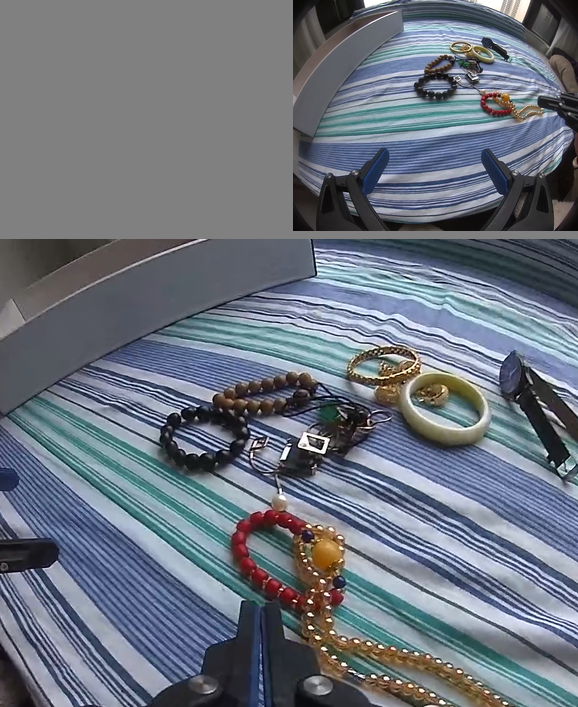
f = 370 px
1. Which of the black watch near (540, 425) and the long open grey box near (143, 291) is at the greater distance from the camera? Tell me briefly.
My answer is the long open grey box.
2. Identify whichever of the spot at pixel (417, 590) and the spot at pixel (416, 413) lies farther from the camera. Tell me briefly.
The spot at pixel (416, 413) sits farther back.
3. Estimate the true distance between the black watch near (540, 425) and the spot at pixel (417, 590). Round it. Tell me briefly.
~7 in
4. Measure the straight-line distance from the spot at pixel (258, 547) to the long open grey box near (143, 291). Round it. Tell me briefly.
I get 14 in.
5. Depth estimate for the spot at pixel (356, 626), please. Round it. Tell me briefly.
Close to 7 in.
